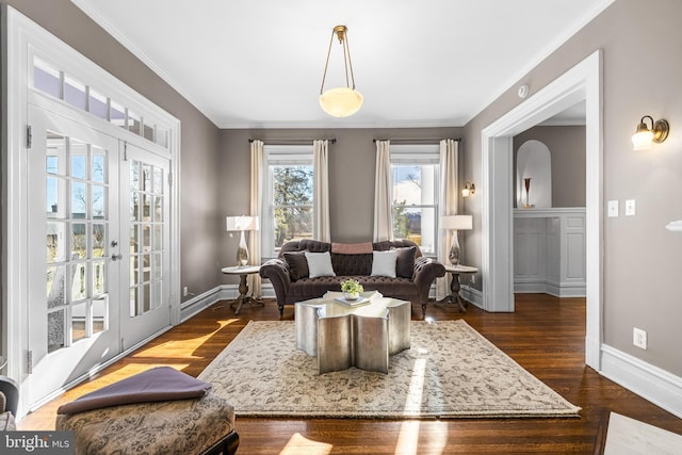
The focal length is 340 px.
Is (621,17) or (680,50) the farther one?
(621,17)

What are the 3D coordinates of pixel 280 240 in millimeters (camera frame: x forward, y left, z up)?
(5805, 1040, -221)

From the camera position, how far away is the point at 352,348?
2787mm

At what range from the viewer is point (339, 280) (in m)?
4.57

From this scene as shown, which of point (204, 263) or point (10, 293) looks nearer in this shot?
point (10, 293)

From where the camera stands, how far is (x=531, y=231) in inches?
233

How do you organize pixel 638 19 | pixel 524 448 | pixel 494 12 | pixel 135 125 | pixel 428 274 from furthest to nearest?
pixel 428 274
pixel 135 125
pixel 494 12
pixel 638 19
pixel 524 448

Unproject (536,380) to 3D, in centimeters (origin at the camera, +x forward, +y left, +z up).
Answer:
(254, -148, -116)

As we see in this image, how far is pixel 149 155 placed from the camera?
3635 millimetres

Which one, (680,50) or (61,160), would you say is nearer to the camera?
(680,50)

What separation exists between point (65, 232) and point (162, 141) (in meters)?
1.81

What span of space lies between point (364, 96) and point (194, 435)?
4.25m

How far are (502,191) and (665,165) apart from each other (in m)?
2.53

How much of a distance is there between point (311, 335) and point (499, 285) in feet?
9.78

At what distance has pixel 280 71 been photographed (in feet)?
12.6

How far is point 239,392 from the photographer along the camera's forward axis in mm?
2395

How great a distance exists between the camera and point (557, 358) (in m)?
3.01

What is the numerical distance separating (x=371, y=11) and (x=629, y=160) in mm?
2289

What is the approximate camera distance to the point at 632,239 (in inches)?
96.1

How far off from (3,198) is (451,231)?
5169mm

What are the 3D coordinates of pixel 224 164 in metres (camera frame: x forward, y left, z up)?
(5.70, 1.98, 1.07)

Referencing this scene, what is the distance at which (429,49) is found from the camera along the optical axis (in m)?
3.38

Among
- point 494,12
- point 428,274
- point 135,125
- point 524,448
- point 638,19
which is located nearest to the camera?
point 524,448
